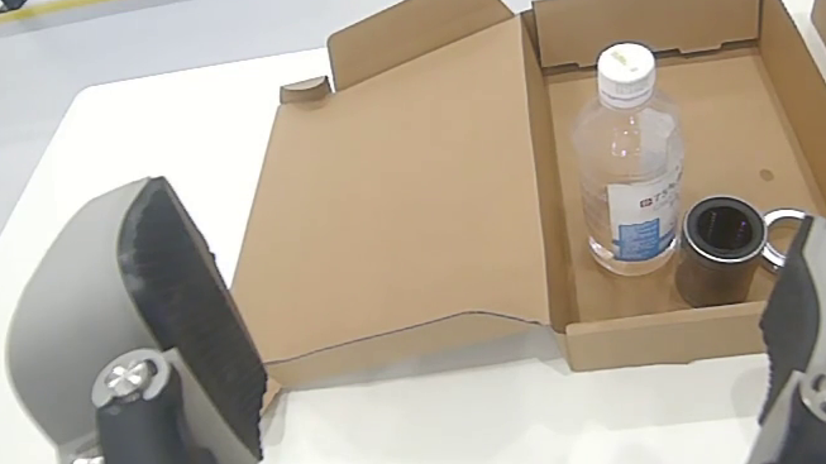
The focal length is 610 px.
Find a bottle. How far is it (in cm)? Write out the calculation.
Location: (629, 134)
Edge pixels: (579, 167), (682, 151)
Apparent size = √((682 − 579)² + (167 − 151)²) = 104 px
True size ≈ 6.0 cm
Depth = focal length × true size ÷ apparent size = 610 × 6.0 ÷ 104 = 35.2 cm
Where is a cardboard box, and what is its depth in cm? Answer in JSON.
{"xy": [415, 218], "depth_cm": 46.0}
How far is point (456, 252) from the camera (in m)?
0.423
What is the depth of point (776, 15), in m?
0.509
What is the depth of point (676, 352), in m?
0.389
